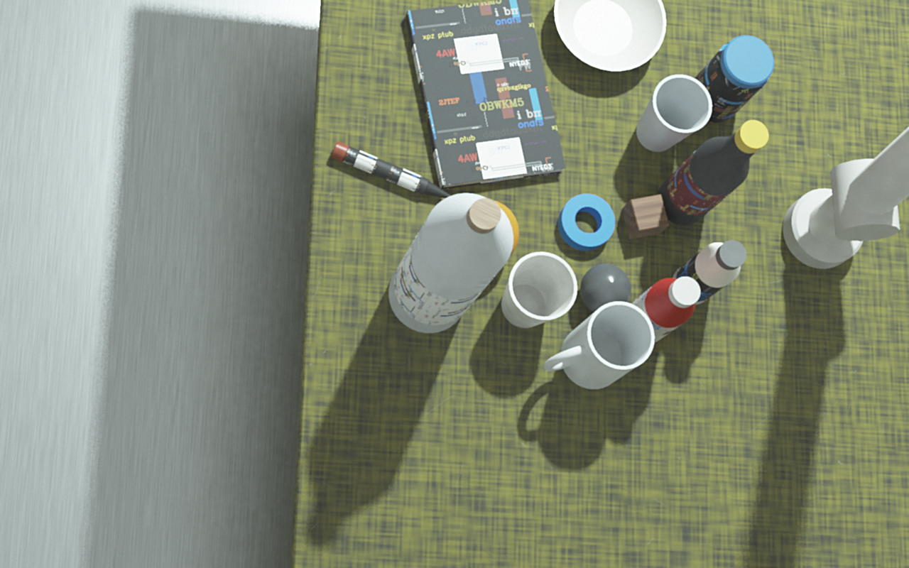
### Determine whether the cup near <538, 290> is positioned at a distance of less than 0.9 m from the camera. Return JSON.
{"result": false}

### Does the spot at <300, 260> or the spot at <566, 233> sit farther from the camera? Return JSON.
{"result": "spot at <300, 260>"}

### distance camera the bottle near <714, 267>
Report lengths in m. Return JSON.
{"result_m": 1.73}

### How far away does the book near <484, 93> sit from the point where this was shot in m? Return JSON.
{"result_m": 1.84}

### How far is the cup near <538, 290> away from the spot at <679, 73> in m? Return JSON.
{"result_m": 0.33}

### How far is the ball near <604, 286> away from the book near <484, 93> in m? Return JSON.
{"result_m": 0.27}

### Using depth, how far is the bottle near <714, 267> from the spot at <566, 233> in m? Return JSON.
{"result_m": 0.18}

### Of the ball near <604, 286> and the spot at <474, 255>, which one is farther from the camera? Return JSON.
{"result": "ball near <604, 286>"}

